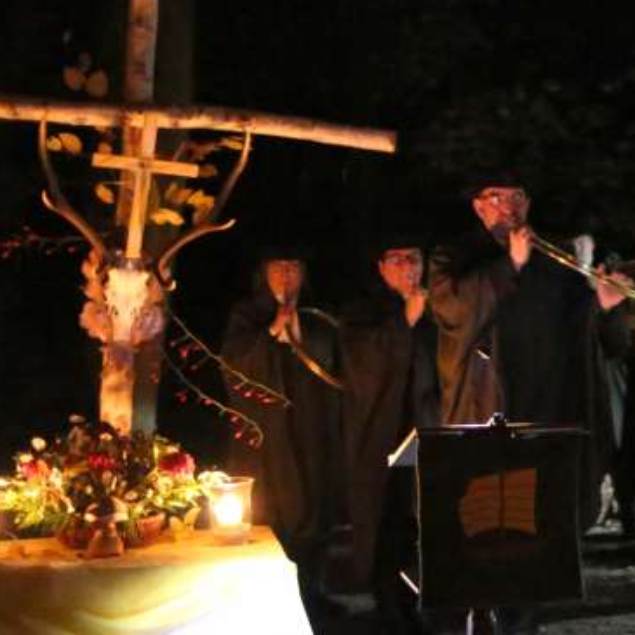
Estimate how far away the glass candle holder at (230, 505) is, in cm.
643.8
